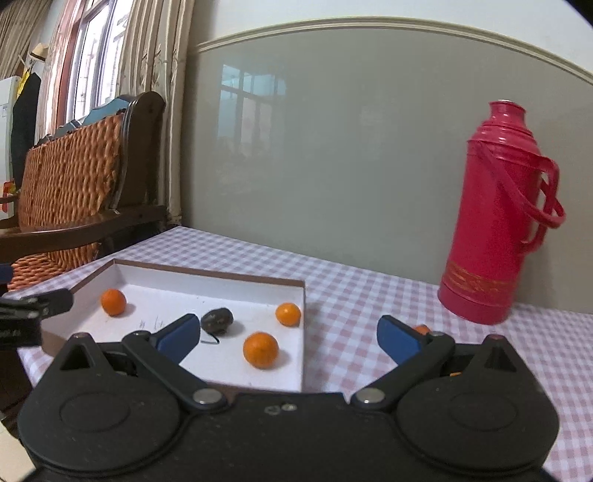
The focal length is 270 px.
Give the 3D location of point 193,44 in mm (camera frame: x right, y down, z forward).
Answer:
(-281, -594, 597)

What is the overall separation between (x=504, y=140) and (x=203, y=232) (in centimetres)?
66.2

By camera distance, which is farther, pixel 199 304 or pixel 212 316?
pixel 199 304

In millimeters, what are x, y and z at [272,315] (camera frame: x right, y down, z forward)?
(-25, 87, 359)

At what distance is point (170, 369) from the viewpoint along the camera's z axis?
6.5 centimetres

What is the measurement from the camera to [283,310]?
13.06 inches

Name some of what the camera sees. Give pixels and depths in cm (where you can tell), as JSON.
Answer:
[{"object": "red thermos", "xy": [499, 215], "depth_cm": 30.3}, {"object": "checked tablecloth", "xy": [371, 293], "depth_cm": 43.8}, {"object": "white tray", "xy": [302, 307]}]

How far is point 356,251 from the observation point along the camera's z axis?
55.5cm

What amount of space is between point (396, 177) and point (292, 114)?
0.25m

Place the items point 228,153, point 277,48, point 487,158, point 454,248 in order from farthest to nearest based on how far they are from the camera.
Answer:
point 228,153 > point 277,48 > point 454,248 > point 487,158

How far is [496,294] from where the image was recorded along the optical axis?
0.33 meters

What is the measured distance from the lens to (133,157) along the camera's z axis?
58.2 cm

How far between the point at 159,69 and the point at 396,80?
0.61 m

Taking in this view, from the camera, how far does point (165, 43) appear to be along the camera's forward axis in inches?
21.44

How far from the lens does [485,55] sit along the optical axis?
12.67 inches

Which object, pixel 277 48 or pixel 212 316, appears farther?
pixel 277 48

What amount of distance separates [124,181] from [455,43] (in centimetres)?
79.6

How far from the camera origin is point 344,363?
283 millimetres
